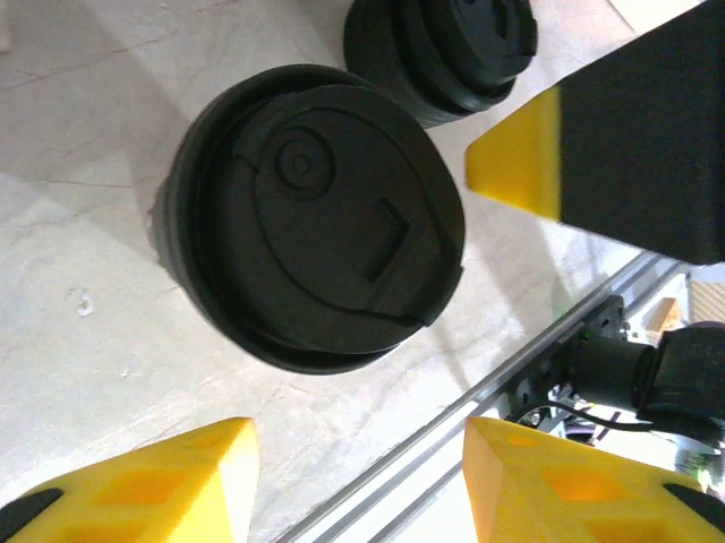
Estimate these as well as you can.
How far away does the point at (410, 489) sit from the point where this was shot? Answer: 31.2 cm
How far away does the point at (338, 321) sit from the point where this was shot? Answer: 11.5 cm
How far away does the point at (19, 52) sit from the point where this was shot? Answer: 16.9 cm
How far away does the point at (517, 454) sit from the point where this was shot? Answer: 7.3 cm
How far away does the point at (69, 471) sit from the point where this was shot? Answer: 18.9 cm
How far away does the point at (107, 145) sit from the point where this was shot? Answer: 18.9 cm
